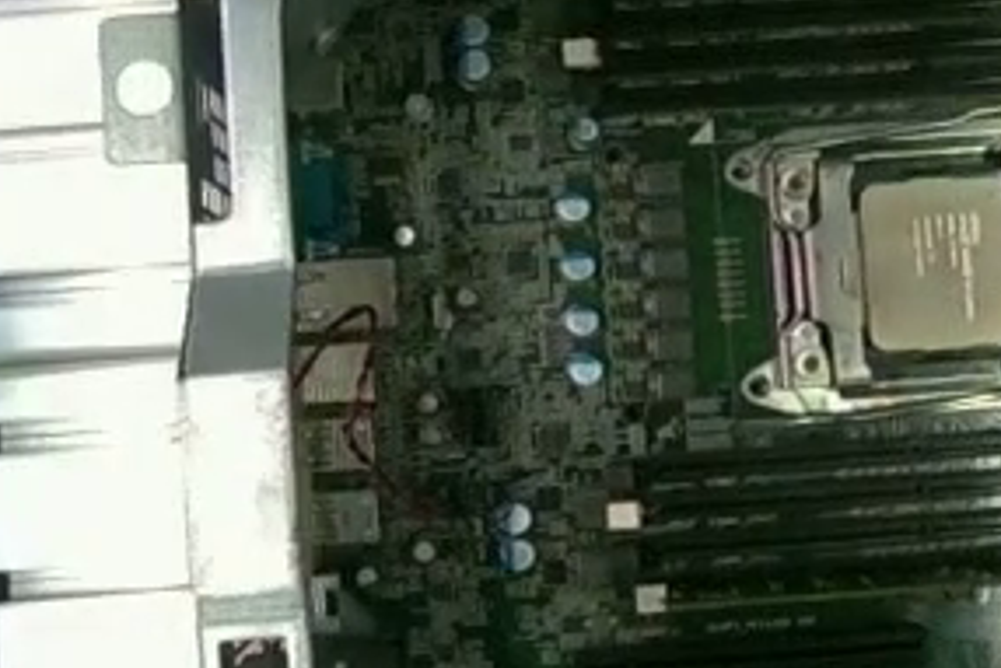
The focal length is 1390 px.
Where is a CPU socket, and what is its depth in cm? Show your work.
Pixel: (925, 250)
Opposite edges: (916, 125), (940, 404)
Size in pixels = sqrt((940 - 916)^2 + (404 - 125)^2) = 280 px
Real size ≈ 7.2 cm
Depth = focal length * real size / size in pixels = 1390 * 7.2 / 280 = 35.7 cm
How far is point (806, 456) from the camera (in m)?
0.354
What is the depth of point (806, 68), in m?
0.359
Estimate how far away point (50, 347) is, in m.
0.374
